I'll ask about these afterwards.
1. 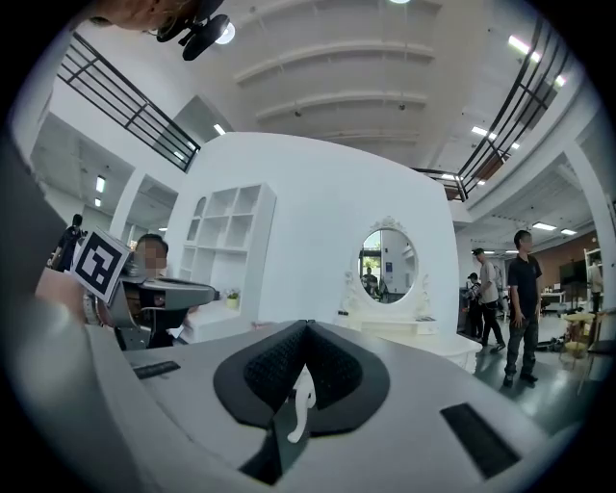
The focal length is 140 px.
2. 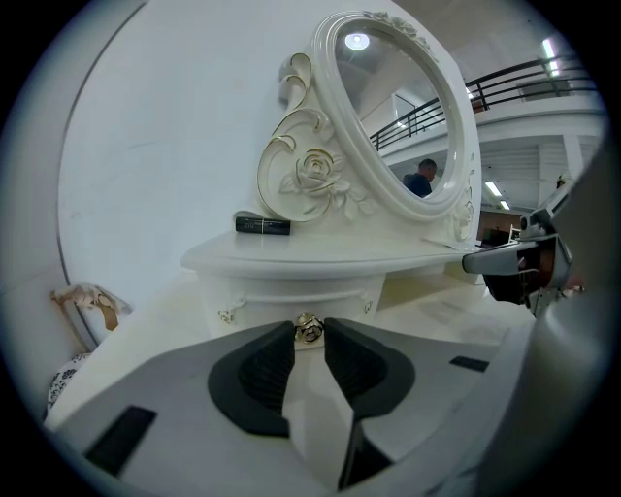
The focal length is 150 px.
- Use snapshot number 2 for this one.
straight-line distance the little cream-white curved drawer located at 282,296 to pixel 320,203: 15.7 cm
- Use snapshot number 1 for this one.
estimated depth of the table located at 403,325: 75.8 cm
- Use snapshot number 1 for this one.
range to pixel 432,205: 101.9 cm
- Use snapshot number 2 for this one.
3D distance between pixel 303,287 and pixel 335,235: 14.9 cm
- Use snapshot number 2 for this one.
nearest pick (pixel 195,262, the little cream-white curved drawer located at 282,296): Pixel 195,262
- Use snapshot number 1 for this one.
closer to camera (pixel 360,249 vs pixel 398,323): Pixel 398,323
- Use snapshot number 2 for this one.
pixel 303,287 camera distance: 11.1 cm
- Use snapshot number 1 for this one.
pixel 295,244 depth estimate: 125.5 cm
